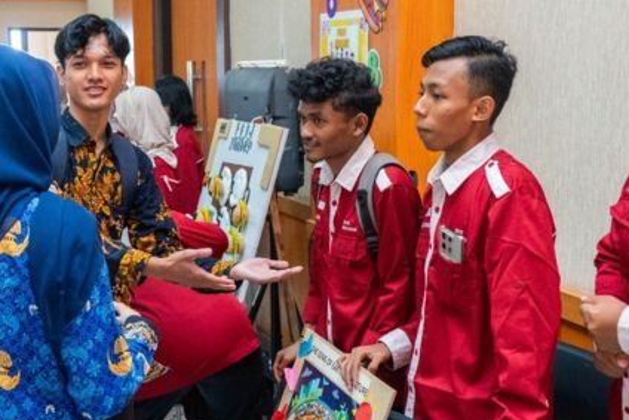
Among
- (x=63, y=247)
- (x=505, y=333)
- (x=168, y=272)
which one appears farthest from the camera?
(x=168, y=272)

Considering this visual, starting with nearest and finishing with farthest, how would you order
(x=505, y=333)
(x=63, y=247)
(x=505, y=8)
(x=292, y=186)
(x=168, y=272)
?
(x=63, y=247)
(x=505, y=333)
(x=168, y=272)
(x=505, y=8)
(x=292, y=186)

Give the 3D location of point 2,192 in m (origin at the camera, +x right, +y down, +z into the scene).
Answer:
(-0.43, -0.02, 1.22)

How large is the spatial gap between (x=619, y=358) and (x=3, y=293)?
1.09m

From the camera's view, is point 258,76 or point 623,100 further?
point 258,76

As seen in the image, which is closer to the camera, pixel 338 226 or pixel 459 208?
pixel 459 208

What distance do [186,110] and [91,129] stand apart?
2270 millimetres

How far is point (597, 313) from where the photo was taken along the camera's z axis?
1.62 metres

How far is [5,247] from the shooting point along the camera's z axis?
4.01 feet

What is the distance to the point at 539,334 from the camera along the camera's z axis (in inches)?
69.1

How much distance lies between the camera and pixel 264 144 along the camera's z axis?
325 cm

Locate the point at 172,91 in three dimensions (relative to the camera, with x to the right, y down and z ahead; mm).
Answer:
(-741, -619, 4702)

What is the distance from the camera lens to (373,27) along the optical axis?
10.3 feet

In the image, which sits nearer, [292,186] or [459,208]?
[459,208]

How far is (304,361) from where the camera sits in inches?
85.9

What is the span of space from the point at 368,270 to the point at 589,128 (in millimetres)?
723

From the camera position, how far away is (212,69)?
18.7 ft

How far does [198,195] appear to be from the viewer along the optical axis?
4395 mm

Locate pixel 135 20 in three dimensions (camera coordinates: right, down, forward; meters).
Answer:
(-1.33, -1.41, 6.72)

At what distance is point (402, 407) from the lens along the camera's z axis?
2.25m

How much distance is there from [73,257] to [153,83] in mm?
5621

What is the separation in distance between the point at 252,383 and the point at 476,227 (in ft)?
3.91

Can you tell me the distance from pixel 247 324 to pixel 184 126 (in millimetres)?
2154
